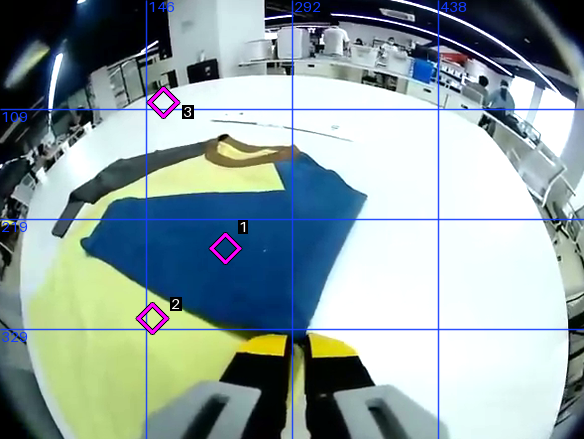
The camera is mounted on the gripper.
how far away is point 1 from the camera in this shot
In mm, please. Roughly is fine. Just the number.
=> 151
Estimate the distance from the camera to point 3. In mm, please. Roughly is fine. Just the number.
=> 696
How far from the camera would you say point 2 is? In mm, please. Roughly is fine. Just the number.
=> 119
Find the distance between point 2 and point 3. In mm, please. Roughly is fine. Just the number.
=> 955
